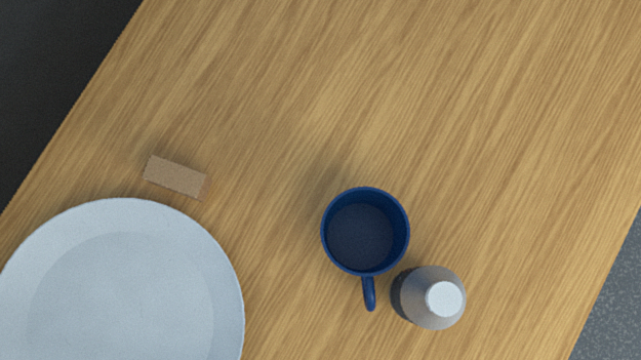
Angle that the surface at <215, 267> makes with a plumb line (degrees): 66
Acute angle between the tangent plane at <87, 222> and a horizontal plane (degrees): 24
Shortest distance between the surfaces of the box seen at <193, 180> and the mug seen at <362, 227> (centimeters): 13.8
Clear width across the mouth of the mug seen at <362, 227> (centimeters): 8.6
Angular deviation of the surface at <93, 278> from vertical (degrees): 90
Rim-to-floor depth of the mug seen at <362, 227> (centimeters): 7.5
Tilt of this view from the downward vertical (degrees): 9
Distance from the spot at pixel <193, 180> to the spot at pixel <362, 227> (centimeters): 19.7
